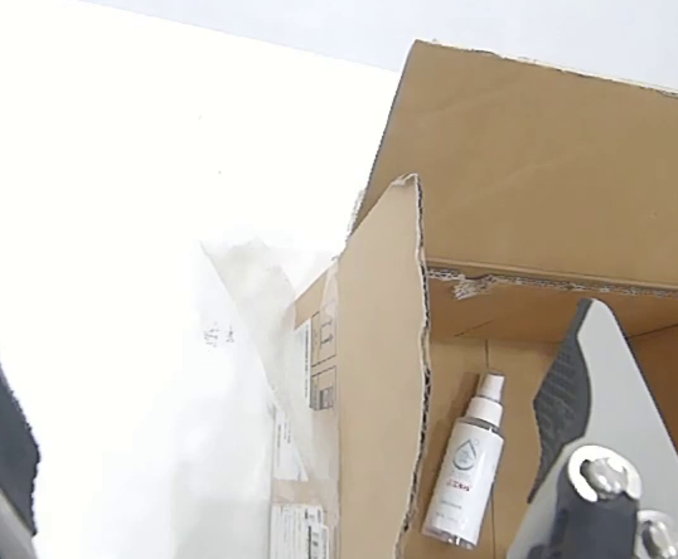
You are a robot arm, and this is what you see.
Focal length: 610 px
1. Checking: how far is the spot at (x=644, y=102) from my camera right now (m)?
The depth is 0.320 m.
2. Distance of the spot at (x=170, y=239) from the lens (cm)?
Around 47.6 cm.
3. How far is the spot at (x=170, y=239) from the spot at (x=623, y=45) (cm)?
Roughly 159.0 cm in a straight line.
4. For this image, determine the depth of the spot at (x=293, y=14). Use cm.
It's roughly 134.6 cm from the lens.
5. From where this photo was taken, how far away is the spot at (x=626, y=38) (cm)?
I'd estimate 166.8 cm.
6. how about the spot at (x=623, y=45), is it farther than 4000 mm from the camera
no
